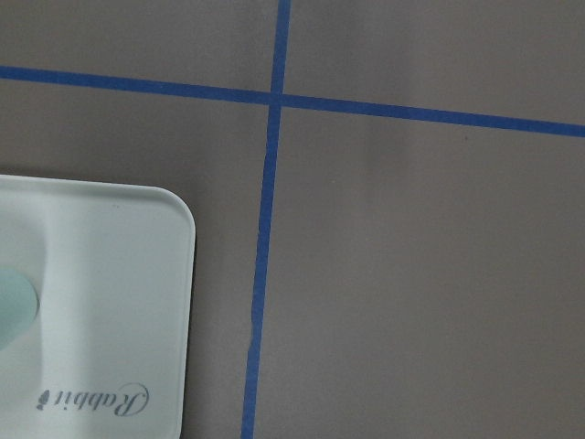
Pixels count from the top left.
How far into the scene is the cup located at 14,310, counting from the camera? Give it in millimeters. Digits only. 303
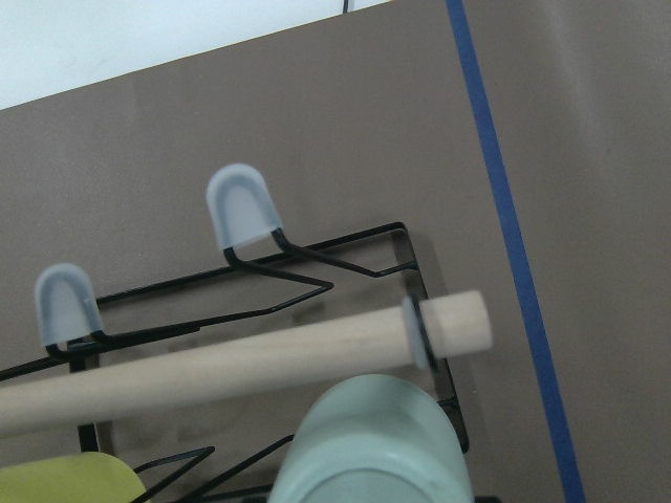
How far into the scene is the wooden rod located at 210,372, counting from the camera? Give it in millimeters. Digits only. 121
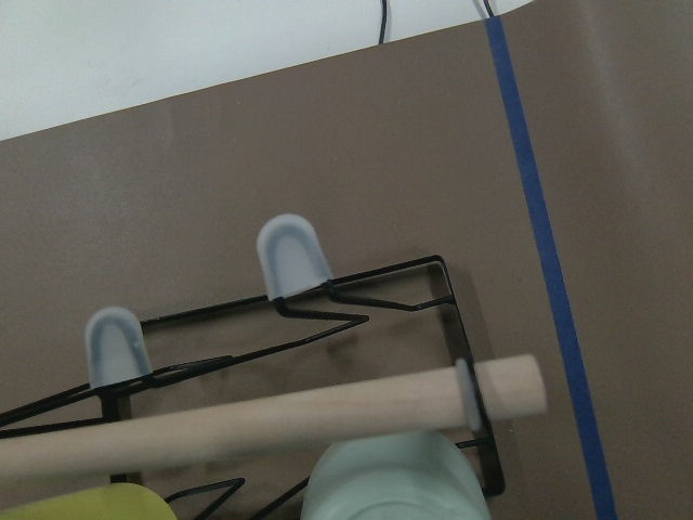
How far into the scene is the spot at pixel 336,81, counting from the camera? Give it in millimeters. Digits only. 344
